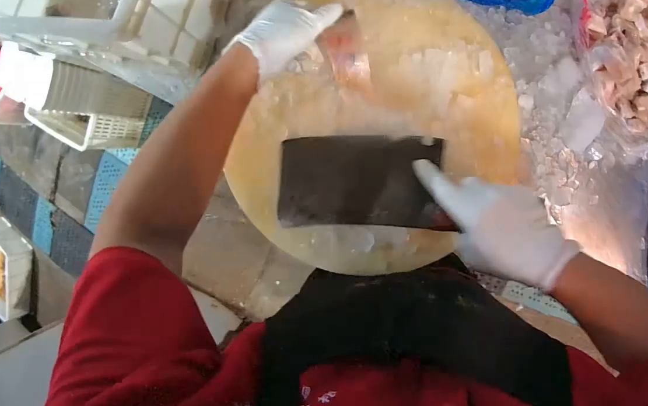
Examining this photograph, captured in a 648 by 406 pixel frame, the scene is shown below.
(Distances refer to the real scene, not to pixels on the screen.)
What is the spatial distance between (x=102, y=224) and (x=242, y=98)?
0.169 m

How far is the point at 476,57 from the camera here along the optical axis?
15.97 inches

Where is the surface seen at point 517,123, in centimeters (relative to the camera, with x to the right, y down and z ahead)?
(26.1, -10.2, 42.5)

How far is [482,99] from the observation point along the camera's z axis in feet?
1.358

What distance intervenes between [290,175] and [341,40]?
0.173 metres

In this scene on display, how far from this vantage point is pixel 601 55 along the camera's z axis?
0.389 meters

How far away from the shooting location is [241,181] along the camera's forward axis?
0.463 meters

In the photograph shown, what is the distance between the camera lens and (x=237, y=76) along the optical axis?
0.298 metres

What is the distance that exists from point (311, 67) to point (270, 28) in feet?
0.314

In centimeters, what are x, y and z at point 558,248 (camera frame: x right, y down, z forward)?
(21.5, 4.8, 27.7)

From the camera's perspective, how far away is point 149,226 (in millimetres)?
260

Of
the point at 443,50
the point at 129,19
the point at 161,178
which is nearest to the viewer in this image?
the point at 161,178

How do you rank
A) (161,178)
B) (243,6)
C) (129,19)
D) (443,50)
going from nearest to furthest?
(161,178) → (129,19) → (443,50) → (243,6)

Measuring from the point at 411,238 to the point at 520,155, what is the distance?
0.196 meters

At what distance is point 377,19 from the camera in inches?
16.28

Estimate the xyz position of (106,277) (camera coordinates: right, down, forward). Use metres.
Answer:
(-0.145, 0.053, 0.205)

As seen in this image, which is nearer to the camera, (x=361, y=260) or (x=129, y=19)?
(x=129, y=19)

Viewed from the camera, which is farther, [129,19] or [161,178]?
[129,19]

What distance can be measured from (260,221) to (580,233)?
1.586 ft

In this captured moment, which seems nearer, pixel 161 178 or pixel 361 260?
pixel 161 178

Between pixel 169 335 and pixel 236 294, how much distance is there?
47.80 inches

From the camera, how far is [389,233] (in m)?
0.449

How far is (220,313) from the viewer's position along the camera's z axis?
4.354ft
